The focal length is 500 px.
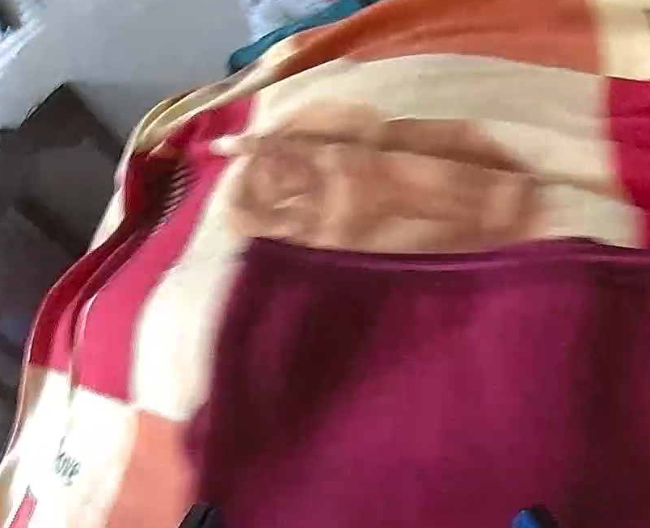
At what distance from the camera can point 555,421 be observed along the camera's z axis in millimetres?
116

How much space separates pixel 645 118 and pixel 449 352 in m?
0.184

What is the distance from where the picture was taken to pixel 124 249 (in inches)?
16.43

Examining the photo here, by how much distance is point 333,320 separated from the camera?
160mm

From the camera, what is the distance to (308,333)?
16.0cm

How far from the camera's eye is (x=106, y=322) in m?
0.321

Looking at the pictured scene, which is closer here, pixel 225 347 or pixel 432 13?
pixel 225 347

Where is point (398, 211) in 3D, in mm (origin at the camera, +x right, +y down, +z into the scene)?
(33, -24, 222)

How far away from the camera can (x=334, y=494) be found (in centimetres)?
14.1

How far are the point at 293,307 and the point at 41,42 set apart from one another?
5.680 ft

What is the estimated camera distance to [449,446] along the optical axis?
12.9 cm

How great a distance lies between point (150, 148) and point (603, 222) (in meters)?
0.402

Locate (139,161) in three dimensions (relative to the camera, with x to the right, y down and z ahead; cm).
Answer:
(-17.7, -10.6, 45.1)

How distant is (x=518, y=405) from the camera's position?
0.400ft

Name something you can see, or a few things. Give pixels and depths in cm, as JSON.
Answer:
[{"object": "garment", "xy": [580, 429], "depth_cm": 11.3}]

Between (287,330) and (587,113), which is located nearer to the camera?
(287,330)

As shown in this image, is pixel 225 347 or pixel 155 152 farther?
pixel 155 152

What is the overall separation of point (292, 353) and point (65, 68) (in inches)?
67.23
